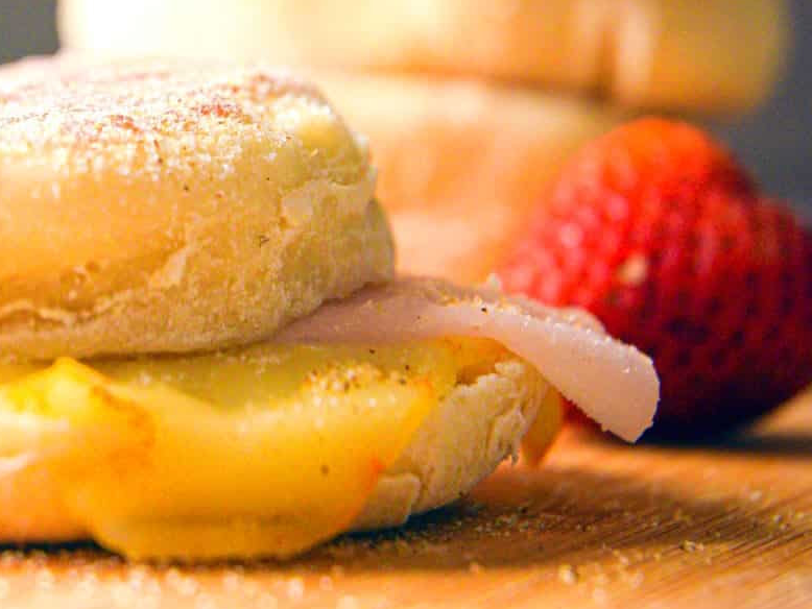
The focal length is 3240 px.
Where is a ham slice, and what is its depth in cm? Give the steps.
Position in the image: (508, 325)
Edges: (302, 317), (659, 382)
Apparent span = sqrt((659 - 302)**2 + (382 - 317)**2) = 363 px
Actual span ~ 3.8 cm
Depth = focal length * actual span / apparent span = 3240 * 3.8 / 363 = 33.9 cm
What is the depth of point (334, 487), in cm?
31.9
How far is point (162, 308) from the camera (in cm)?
32.4
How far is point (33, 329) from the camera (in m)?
0.323
